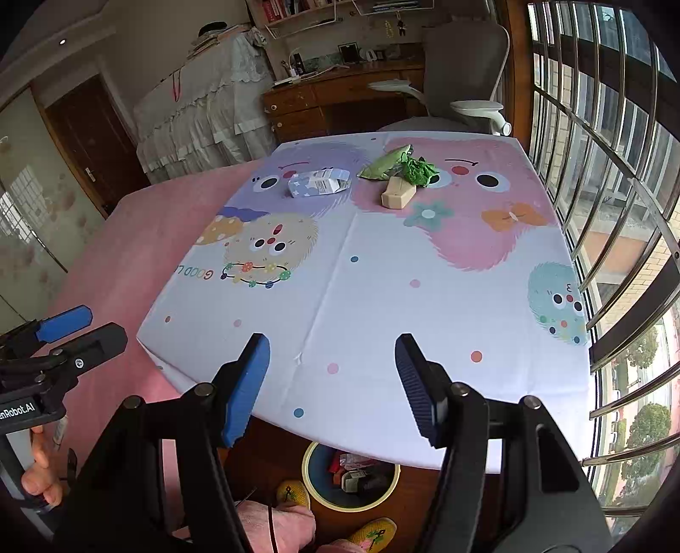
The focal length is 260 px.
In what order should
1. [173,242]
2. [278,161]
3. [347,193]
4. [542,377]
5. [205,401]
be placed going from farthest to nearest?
1. [173,242]
2. [278,161]
3. [347,193]
4. [542,377]
5. [205,401]

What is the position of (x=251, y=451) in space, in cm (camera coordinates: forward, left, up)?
(80.6, 32.2, -72.3)

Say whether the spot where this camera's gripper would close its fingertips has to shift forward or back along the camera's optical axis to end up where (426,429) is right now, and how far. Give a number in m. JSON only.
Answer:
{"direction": "back", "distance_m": 0.059}

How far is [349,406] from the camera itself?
0.237 meters

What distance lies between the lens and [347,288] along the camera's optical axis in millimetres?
331

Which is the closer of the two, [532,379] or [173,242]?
[532,379]

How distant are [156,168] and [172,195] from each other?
4.236 ft

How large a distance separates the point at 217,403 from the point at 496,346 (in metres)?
0.266

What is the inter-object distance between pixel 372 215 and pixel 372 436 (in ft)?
1.030

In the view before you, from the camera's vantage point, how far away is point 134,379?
0.477 meters

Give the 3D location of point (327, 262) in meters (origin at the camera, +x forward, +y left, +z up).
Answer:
(0.369, 0.009, 0.008)

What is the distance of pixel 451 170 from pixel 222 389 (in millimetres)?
502

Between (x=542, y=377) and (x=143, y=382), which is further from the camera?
(x=143, y=382)

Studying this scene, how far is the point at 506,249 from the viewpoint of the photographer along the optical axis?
0.300m

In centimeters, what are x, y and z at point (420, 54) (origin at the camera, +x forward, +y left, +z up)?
(117.3, -55.2, 134.7)

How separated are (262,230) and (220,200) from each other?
54.7cm

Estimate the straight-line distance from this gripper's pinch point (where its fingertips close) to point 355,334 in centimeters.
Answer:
16.5

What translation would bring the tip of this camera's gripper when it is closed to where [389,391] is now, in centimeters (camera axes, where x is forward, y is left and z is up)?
(10.8, -5.5, -8.7)

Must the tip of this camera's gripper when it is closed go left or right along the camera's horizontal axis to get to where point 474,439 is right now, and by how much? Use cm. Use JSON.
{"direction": "right", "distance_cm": 3.7}

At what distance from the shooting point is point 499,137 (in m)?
0.492

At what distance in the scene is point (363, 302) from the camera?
0.313 m

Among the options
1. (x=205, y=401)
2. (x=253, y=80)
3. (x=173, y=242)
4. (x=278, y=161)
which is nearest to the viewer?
(x=205, y=401)

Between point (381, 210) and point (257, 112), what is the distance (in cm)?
149.3

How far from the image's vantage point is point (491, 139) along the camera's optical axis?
491 millimetres

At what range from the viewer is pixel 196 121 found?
148.6 cm

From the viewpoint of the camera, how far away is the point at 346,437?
217 millimetres

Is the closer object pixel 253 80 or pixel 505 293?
pixel 505 293
